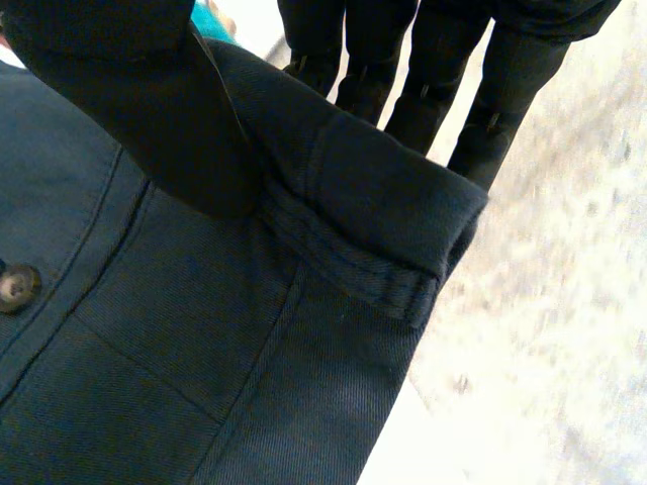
depth from camera for pixel 521,261
I need it in inches.
Answer:
21.7
depth from camera for pixel 518,243
I need it in inches.
Answer:
21.9
depth from camera for pixel 633,170
I need it in inches.
Answer:
18.6
depth from camera for pixel 617,450
I need it in inches.
Answer:
18.2
depth from camera for pixel 611,118
I need it in inches.
Answer:
19.3
depth from camera for pixel 641,128
I need it in inches.
Answer:
18.5
At what distance from the camera does pixel 553,406 appear in inches?
Answer:
20.0
